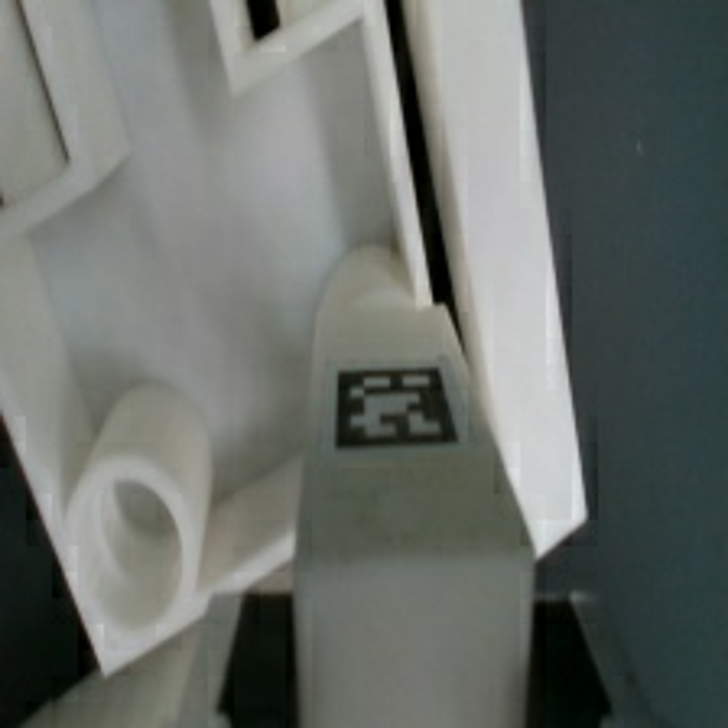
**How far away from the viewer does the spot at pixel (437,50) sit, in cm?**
11.5

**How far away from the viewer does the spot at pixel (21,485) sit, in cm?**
15.3

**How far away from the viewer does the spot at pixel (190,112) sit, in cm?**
13.7

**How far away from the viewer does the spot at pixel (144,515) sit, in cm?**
15.1

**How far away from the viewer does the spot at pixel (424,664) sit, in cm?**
6.9

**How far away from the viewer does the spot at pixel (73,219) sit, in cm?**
13.8

